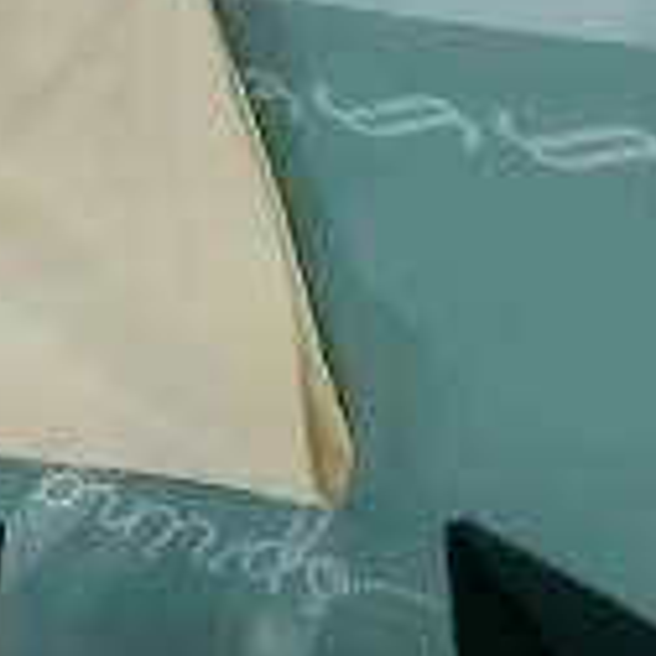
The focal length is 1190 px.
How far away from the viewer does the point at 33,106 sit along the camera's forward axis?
256 millimetres

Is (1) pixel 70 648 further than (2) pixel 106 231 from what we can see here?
Yes

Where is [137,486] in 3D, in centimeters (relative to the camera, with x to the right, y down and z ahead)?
(-4.8, 4.0, 30.0)

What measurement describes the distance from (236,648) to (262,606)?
20 mm

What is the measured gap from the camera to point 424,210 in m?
0.226

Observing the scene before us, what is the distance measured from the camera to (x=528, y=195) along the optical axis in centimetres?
21.5

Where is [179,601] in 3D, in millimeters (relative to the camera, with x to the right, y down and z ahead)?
(-39, 72, 313)

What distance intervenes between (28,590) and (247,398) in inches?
4.87

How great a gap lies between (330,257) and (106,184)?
5.3 cm

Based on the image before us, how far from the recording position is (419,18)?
0.209 meters

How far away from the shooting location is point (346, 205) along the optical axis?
23.3cm

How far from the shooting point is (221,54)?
229 millimetres

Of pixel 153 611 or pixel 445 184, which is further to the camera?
pixel 153 611

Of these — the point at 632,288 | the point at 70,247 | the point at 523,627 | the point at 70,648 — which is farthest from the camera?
the point at 70,648

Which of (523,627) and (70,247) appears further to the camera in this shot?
(70,247)

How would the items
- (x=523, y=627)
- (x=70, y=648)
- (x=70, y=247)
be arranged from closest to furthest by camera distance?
1. (x=523, y=627)
2. (x=70, y=247)
3. (x=70, y=648)

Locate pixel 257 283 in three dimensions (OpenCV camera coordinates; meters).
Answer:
(-0.015, -0.009, 0.246)

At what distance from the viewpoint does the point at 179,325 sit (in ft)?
0.857

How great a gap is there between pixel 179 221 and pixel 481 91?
2.81 inches

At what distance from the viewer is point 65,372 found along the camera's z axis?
0.287 meters

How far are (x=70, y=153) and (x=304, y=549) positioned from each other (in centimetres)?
10.7

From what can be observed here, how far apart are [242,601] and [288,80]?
0.140 meters

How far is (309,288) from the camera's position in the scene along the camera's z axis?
246 millimetres
